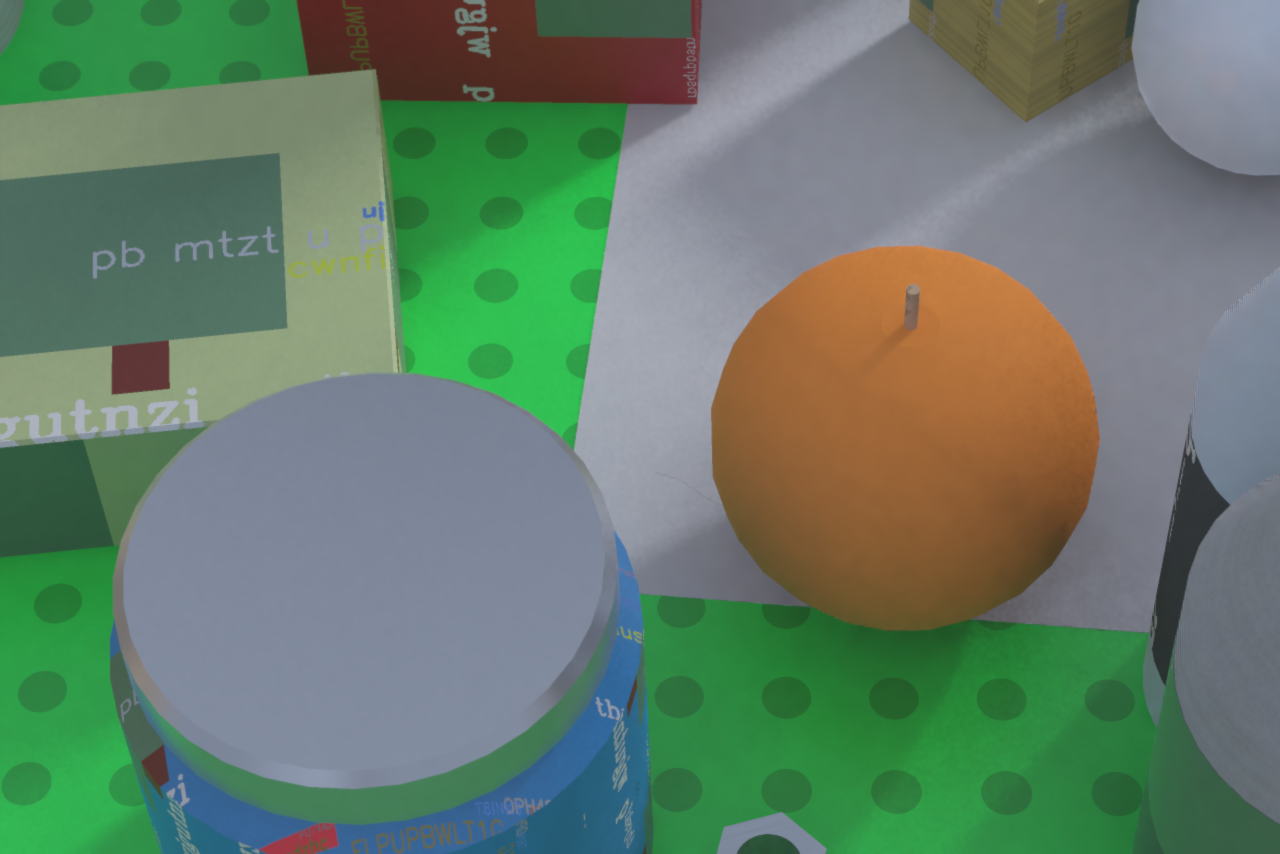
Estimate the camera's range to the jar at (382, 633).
~47.9 cm
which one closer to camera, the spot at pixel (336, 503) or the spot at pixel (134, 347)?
The spot at pixel (336, 503)
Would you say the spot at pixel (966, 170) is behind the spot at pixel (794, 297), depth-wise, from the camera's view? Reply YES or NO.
YES
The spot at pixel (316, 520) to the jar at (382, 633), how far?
~2.5 cm
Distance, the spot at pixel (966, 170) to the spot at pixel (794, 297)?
~11.3 cm
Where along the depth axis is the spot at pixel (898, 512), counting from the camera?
~54.2 cm
